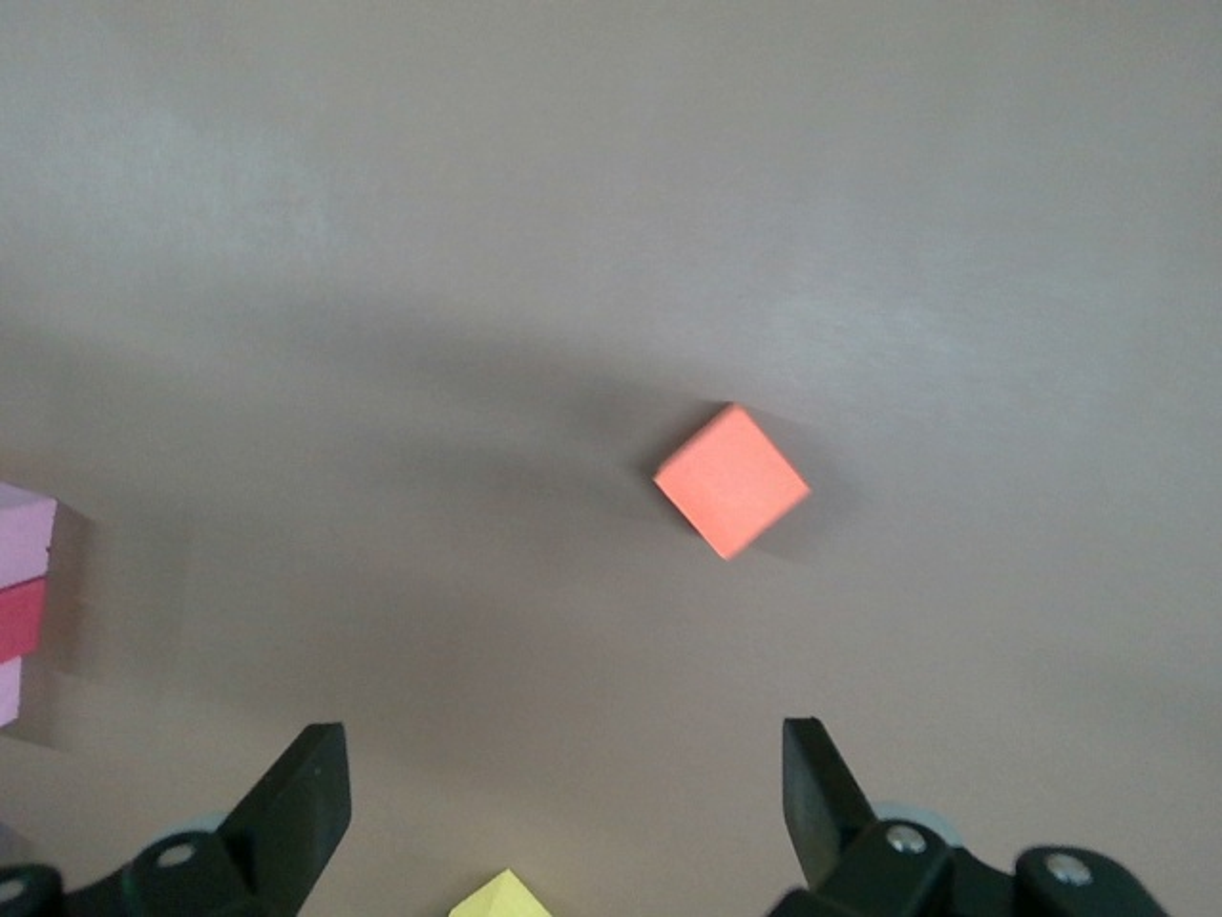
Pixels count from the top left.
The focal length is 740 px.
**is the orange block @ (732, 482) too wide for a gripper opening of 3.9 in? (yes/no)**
no

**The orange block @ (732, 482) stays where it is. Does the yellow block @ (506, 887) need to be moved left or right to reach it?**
right

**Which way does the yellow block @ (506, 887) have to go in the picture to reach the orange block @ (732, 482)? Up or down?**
up

